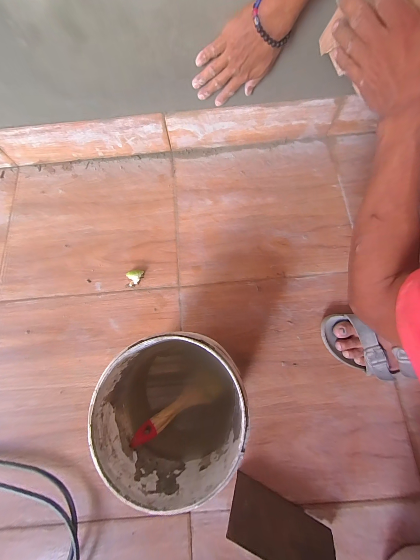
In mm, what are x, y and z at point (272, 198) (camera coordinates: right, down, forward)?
(149, -192, 548)

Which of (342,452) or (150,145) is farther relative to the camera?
(150,145)

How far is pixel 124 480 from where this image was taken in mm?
265

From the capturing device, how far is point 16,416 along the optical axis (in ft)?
1.415

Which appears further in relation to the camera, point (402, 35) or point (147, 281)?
point (147, 281)

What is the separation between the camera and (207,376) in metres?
0.416

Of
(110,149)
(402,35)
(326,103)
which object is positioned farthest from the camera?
(110,149)

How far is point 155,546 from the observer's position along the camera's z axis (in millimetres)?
378

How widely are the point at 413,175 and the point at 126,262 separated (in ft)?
1.625

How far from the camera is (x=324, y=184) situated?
1.815 feet

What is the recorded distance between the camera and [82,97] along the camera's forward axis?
44.9 centimetres

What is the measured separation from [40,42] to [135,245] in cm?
35.2

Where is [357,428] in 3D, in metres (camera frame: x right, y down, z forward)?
(0.265, 0.267, 0.417)

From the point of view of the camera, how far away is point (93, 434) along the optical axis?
0.866 ft

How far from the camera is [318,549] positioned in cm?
34.7

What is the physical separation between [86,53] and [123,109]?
0.337 feet

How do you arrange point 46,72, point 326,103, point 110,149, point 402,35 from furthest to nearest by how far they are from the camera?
1. point 110,149
2. point 326,103
3. point 46,72
4. point 402,35

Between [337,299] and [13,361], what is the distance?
0.665 metres

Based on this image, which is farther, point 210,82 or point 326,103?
point 326,103

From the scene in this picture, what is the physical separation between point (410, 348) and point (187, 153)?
0.592 m

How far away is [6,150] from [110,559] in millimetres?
835

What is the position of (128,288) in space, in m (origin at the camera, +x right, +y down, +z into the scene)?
(-0.175, 0.017, 0.495)

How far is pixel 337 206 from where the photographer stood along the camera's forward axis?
1.756 ft
